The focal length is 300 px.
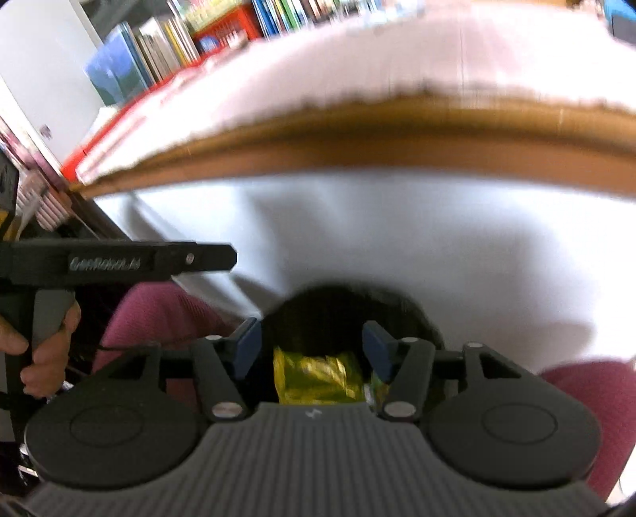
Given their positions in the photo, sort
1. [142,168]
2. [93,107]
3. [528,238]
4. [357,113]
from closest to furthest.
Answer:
[357,113], [528,238], [142,168], [93,107]

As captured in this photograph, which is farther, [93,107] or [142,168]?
[93,107]

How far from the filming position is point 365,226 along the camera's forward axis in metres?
0.295

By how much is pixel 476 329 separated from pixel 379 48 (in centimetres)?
34.6

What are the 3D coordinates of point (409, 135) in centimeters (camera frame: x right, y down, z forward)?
(5.5, -7.0, 15.8)

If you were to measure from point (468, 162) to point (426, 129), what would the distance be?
3.4cm

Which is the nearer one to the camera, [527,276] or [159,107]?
[527,276]

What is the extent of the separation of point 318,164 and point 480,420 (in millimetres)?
195

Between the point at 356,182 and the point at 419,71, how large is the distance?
0.109m

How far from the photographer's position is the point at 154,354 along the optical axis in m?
0.078

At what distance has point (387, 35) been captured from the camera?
26.0 cm

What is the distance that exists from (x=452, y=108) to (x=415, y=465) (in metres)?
0.156

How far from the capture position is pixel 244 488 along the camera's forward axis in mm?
36

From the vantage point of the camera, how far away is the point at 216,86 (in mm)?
383

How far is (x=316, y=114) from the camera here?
6.88 inches

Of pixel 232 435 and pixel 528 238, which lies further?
pixel 528 238

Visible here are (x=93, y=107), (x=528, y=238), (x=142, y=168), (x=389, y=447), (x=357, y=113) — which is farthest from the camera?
(x=93, y=107)

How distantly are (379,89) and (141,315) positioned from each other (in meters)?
0.365

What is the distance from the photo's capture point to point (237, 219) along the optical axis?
1.287 ft

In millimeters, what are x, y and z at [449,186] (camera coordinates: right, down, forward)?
(103, -52, 206)

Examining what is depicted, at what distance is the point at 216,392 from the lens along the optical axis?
63 millimetres

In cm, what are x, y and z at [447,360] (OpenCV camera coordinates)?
(4.1, 3.3, 8.2)

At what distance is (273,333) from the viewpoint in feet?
1.175
